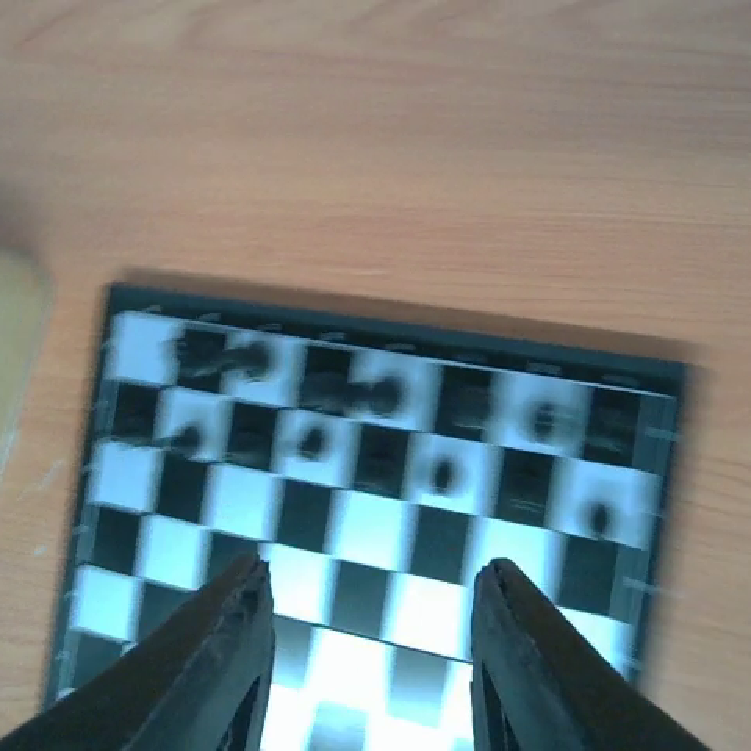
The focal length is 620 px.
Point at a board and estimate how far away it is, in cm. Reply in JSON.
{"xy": [380, 457], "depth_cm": 27.5}
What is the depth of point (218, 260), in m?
0.313
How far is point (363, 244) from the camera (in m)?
0.297
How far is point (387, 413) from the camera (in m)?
0.274
